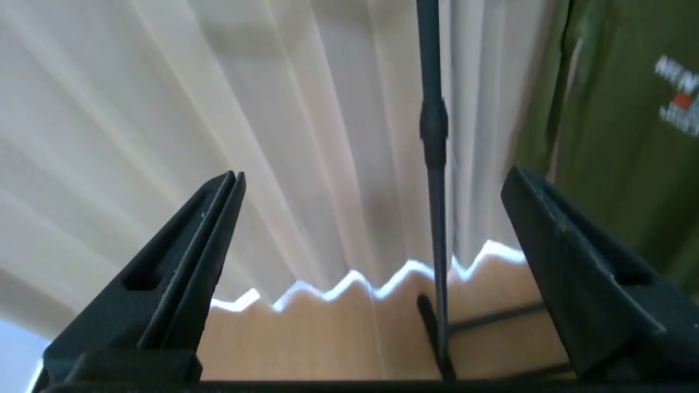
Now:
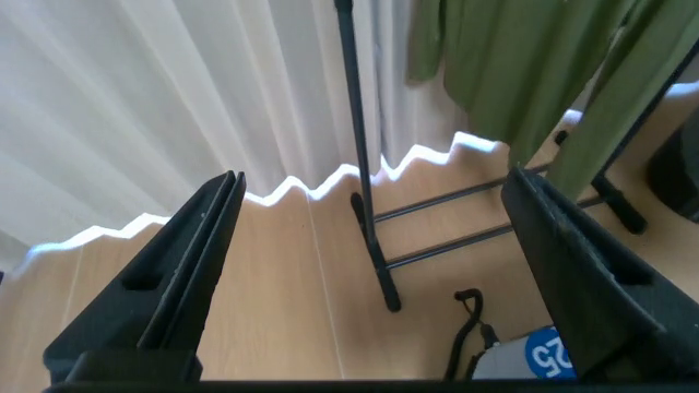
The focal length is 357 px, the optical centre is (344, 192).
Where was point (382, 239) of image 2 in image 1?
[455, 354]
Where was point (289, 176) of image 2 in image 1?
[352, 270]
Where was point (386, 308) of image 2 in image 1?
out of view
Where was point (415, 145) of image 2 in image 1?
[489, 241]
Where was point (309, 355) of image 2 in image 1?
out of view
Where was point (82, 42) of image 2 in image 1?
[170, 165]
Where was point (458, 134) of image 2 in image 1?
hidden
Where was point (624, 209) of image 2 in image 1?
out of view
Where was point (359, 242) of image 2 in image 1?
[428, 355]
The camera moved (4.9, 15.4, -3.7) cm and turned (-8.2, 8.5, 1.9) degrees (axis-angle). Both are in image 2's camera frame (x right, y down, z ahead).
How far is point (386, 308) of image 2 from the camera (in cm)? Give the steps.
In image 1: out of view, so can't triangulate
Estimated depth ~ 100.7 cm
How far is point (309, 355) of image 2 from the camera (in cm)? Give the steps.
In image 1: out of view, so can't triangulate
Estimated depth ~ 96.9 cm
